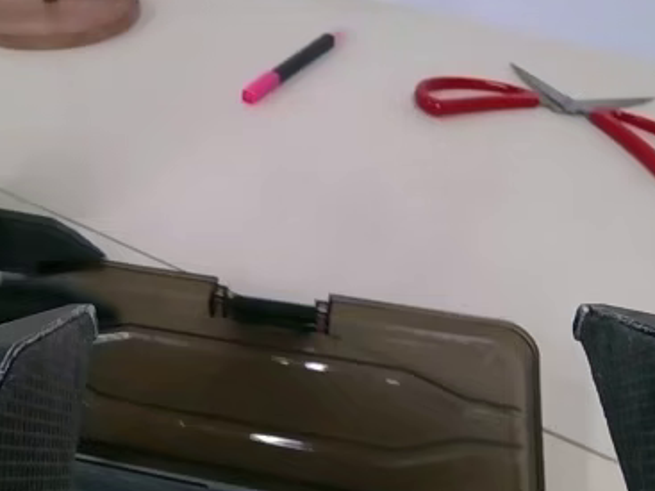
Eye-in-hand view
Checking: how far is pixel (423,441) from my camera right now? 253 mm
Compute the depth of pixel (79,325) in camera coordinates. 94 mm
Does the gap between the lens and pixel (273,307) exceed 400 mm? no
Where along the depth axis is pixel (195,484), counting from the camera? 226 mm
